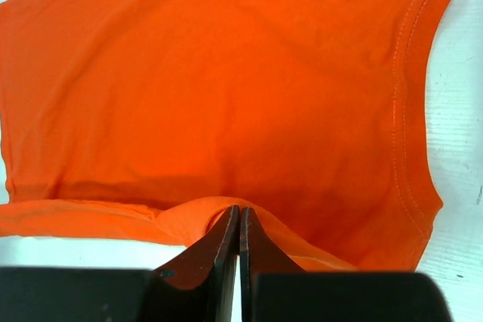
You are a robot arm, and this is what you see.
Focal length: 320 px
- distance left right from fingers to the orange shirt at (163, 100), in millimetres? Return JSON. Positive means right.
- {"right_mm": -99}
